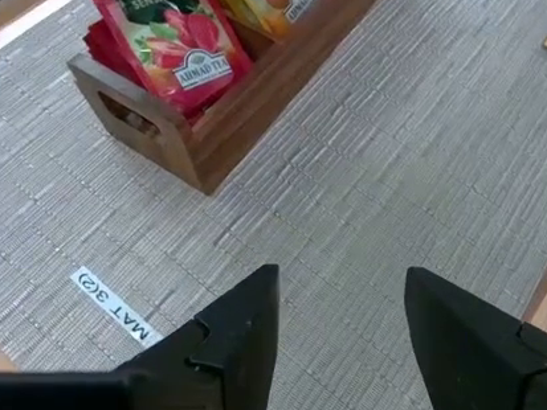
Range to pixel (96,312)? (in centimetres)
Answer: 22.9 centimetres
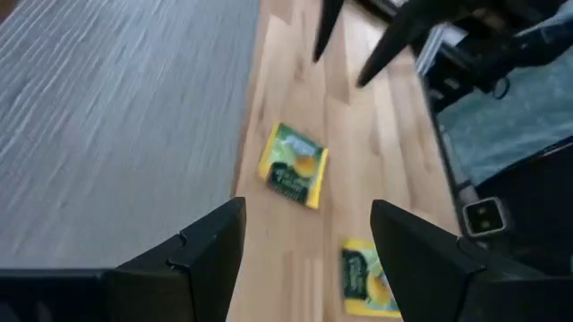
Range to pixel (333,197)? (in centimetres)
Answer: 30.0 centimetres
